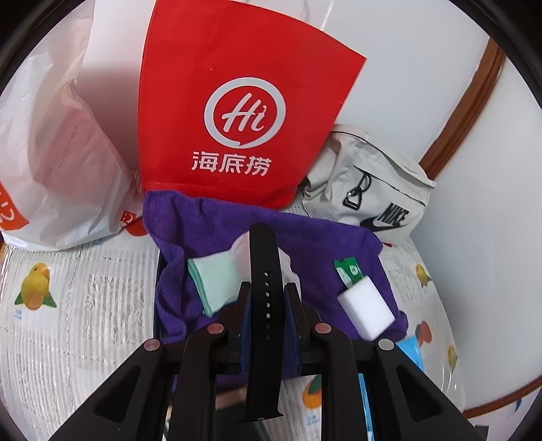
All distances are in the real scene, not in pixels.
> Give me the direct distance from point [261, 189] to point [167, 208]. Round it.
0.13m
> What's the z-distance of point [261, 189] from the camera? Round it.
0.28m
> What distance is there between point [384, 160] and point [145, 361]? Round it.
0.37m
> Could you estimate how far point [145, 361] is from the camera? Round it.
0.06m
